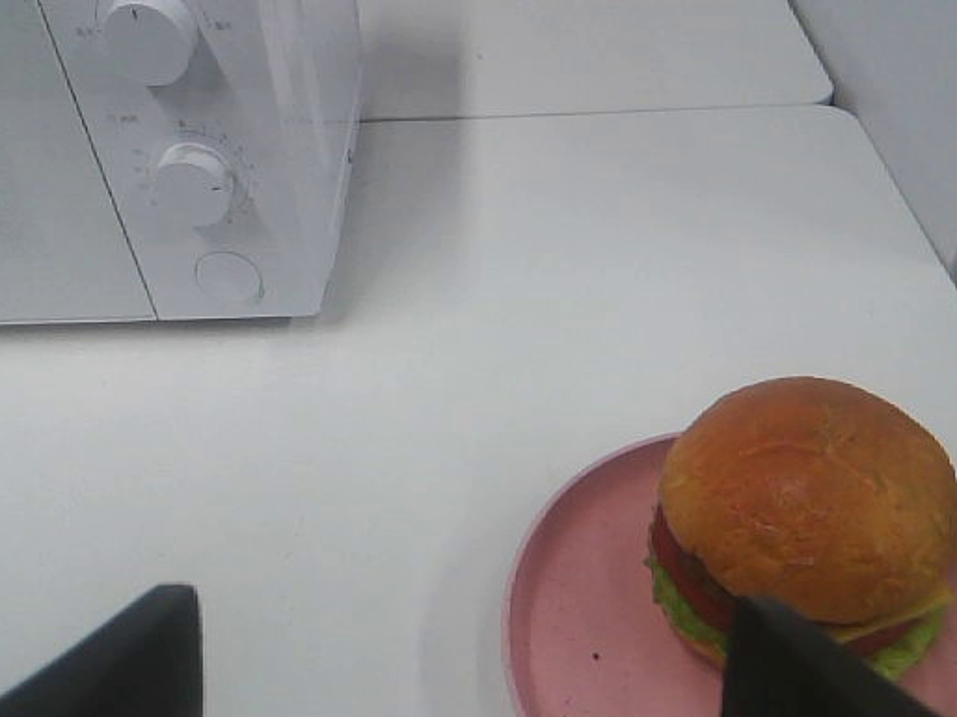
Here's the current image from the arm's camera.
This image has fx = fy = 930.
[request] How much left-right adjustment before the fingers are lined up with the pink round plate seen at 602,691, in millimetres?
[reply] 56 millimetres right.
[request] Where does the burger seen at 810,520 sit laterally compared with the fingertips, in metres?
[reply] 0.118 metres right.
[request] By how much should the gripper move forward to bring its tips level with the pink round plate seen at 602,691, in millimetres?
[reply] Approx. 205 millimetres.
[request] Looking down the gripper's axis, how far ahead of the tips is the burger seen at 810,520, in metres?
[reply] Approx. 0.177 metres.
